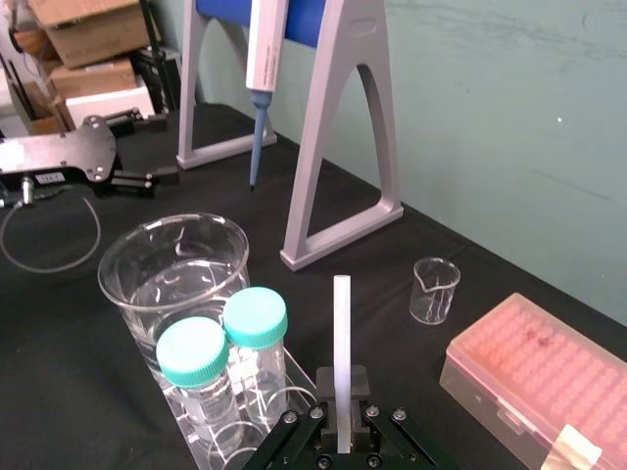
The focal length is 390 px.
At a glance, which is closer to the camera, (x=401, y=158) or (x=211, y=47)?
(x=401, y=158)

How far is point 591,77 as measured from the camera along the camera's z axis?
1.658 ft

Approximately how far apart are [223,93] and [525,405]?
1.475 m

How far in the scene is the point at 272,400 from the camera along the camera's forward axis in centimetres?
23.2

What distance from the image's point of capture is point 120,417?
0.286 meters

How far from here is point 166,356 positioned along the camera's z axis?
186mm

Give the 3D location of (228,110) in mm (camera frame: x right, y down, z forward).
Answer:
(-180, -266, 780)

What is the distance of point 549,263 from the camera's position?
2.182ft

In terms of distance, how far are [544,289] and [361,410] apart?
1.021 feet

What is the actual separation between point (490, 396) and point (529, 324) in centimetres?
6.7

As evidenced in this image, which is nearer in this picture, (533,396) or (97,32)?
(533,396)

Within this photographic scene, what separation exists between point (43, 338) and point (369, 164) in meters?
0.743

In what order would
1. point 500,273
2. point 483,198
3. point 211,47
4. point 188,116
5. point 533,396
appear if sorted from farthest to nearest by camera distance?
1. point 211,47
2. point 483,198
3. point 188,116
4. point 500,273
5. point 533,396

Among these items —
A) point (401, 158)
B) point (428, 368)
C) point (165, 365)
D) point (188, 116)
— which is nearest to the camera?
point (165, 365)

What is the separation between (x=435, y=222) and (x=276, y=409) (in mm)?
314

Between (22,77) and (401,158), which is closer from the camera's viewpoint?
(401,158)

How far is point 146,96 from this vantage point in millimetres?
1543

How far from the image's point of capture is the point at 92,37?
1.492 metres

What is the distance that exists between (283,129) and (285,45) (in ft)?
0.795

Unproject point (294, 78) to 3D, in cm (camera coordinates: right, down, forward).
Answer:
(-6.1, -43.3, 102.3)

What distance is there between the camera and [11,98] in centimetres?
109.3

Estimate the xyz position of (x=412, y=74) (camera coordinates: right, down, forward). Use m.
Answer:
(0.180, -0.314, 0.724)

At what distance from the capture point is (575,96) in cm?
52.8
